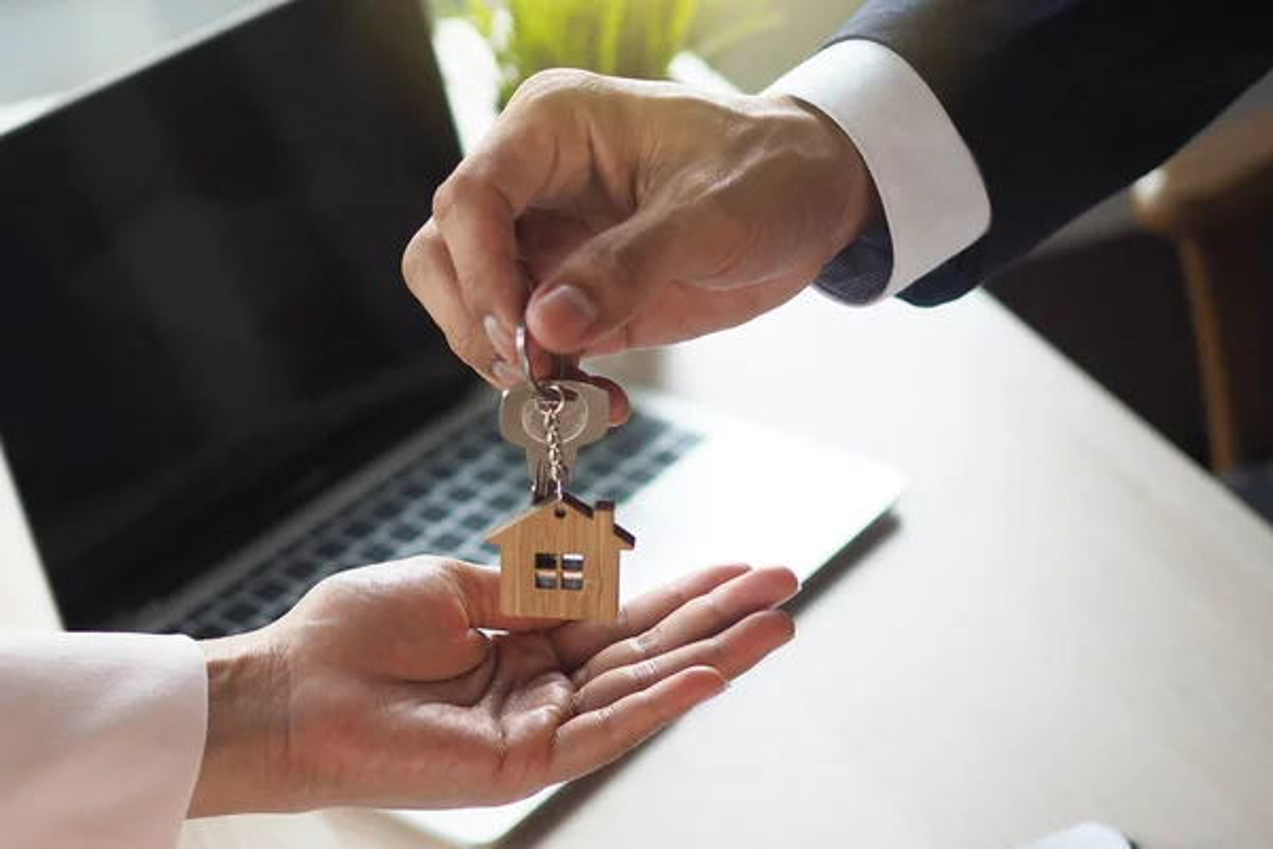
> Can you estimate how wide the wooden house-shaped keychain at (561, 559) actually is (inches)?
1.6 in.
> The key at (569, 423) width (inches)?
1.1 in.
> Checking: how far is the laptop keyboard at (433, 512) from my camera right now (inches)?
37.5 in.
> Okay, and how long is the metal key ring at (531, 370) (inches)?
1.0 in.
